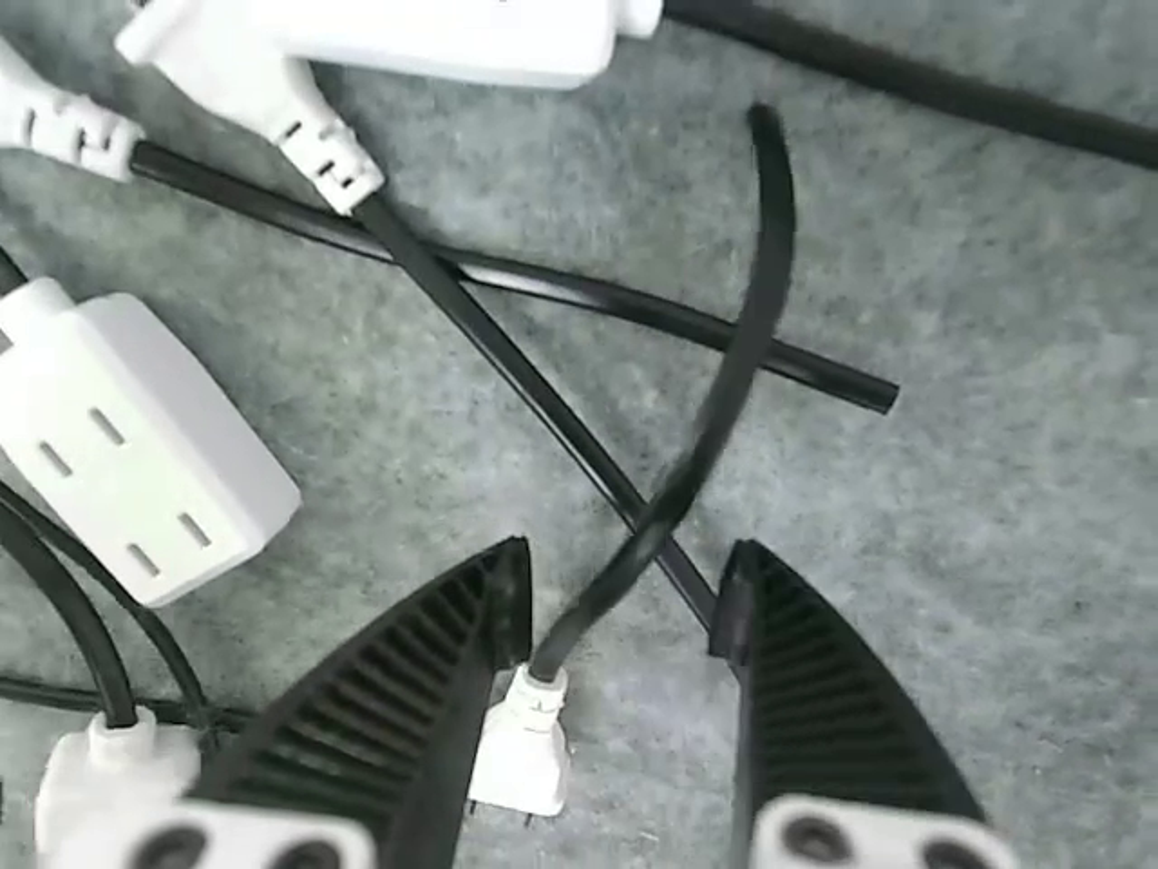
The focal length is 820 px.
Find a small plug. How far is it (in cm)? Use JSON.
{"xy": [49, 122], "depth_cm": 12.8}
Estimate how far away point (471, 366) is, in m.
0.150
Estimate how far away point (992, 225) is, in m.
0.137
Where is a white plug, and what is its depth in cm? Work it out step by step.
Position in the image: (118, 426)
Endpoints: (46, 498), (200, 364)
Size in pixels = sqrt((200 - 46)^2 + (498 - 364)^2) = 204 px
Real size ≈ 3.4 cm
Depth = focal length * real size / size in pixels = 820 * 3.4 / 204 = 13.7 cm
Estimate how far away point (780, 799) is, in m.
0.080
